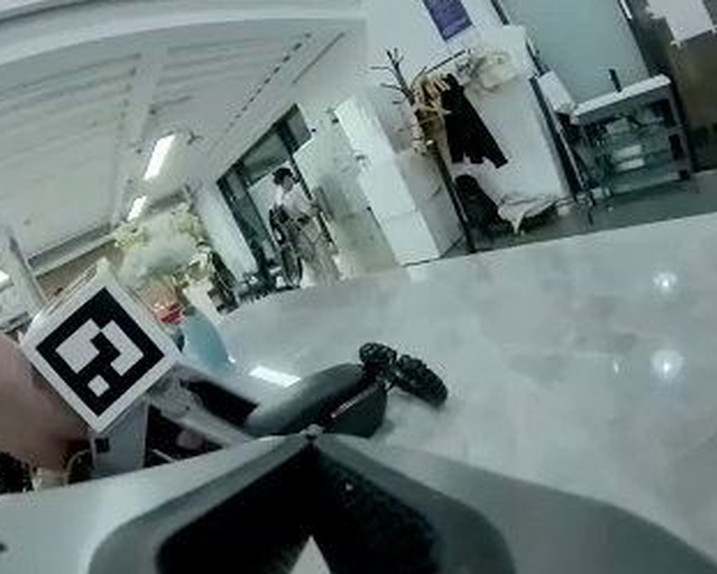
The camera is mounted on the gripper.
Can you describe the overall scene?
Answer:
The view is tilted and looks across a shiny, pale marbled tabletop in a bright indoor room. On the left are a cube with a black-and-white square marker, a dark device with ribbed black ends, and flowers in a light blue vase. In the background a person stands near some pale cabinets, with a coat stand and a shelved cart further right.
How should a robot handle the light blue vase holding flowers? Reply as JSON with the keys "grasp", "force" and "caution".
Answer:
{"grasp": "hold it around the body and keep it upright", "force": "gentle but secure", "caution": "avoid crushing the flowers or tipping it, as it may be breakable or hold water"}
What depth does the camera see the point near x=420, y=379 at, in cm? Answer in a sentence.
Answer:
The range from the camera to the point near x=420, y=379 is 28 centimetres.
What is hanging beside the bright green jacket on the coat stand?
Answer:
The jacket is black, not bright green.
